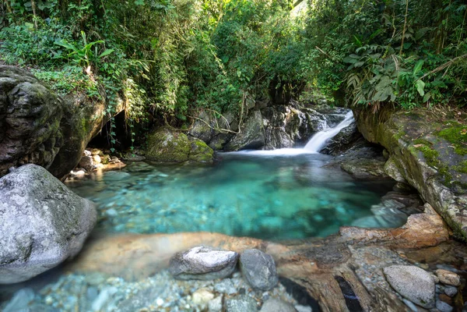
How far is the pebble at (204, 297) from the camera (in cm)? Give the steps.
Endpoints: (191, 296), (214, 296)
Real size ≈ 22.2 cm
Apparent size = 214 − 191 = 23 px
Focal length ≈ 220 px
Depth = focal length × real size / apparent size = 220 × 22.2 / 23 = 212.3 cm
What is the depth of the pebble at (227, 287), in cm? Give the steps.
Endpoints: (213, 288), (236, 288)
Real size ≈ 23.0 cm
Apparent size = 236 − 213 = 23 px
Depth = focal length × real size / apparent size = 220 × 23.0 / 23 = 220.0 cm
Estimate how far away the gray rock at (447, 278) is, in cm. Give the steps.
Endpoints: (435, 274), (460, 280)
Real size ≈ 26.2 cm
Apparent size = √((460 − 435)² + (280 − 274)²) = 26 px
Depth = focal length × real size / apparent size = 220 × 26.2 / 26 = 221.7 cm
